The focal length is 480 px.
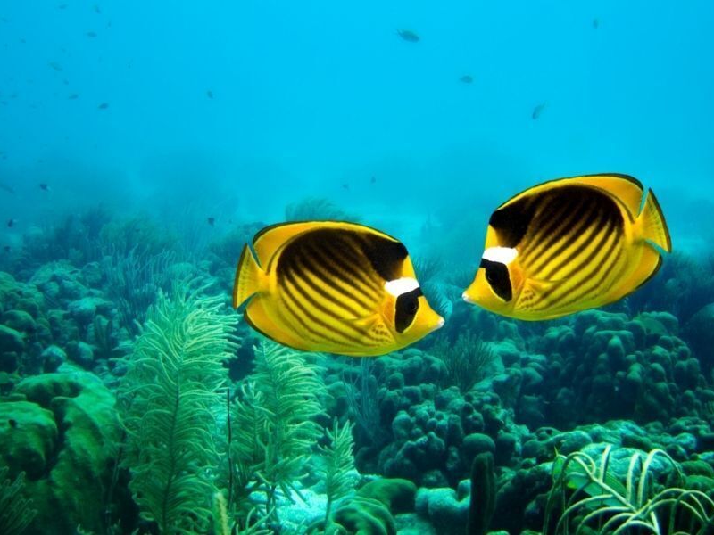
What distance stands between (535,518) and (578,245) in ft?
10.2

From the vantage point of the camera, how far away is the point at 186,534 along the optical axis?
289 centimetres

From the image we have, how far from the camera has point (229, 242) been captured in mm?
13084

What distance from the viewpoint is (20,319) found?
278 inches

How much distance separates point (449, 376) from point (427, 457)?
1929 mm

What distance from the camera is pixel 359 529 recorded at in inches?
138

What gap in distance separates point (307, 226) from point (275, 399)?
2.78 meters

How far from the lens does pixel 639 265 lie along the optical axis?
97cm

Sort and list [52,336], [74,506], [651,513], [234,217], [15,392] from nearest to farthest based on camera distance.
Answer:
[651,513] → [74,506] → [15,392] → [52,336] → [234,217]

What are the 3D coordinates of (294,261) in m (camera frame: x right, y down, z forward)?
(-0.13, -0.01, 1.06)

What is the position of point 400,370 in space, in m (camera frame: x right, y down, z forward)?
(0.58, 1.36, 6.38)

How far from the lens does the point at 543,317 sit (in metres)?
1.00

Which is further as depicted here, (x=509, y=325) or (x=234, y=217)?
(x=234, y=217)

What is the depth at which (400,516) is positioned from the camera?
4320 millimetres

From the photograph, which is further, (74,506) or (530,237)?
(74,506)

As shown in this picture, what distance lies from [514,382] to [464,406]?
167 cm

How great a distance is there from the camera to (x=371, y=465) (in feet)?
17.8

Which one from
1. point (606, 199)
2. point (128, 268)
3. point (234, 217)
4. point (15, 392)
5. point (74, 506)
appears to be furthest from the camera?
point (234, 217)

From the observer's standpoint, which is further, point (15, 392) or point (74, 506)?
point (15, 392)

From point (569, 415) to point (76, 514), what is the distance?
5260 millimetres

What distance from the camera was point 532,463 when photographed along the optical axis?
12.7 feet

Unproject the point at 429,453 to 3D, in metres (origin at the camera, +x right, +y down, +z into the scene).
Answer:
(0.73, 1.86, 4.81)

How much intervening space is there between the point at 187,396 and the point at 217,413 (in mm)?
2153
